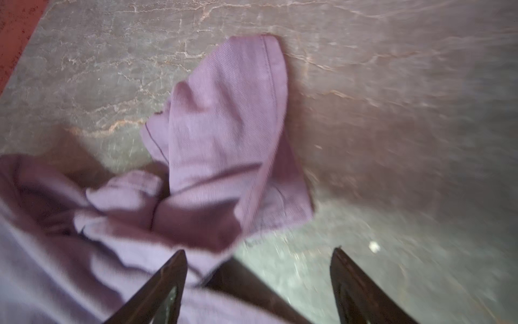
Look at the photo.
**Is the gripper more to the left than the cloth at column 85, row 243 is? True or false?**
False

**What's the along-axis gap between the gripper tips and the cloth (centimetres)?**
7

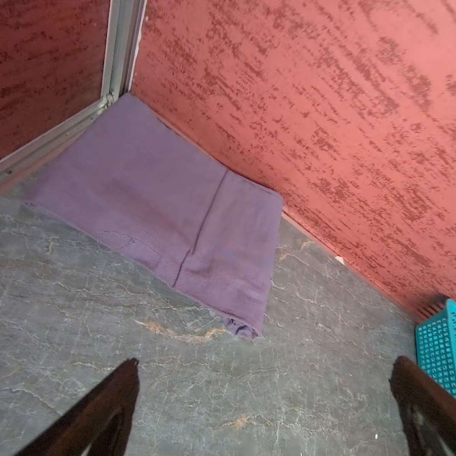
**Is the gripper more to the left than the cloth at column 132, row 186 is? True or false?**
False

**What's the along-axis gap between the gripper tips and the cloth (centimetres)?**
30

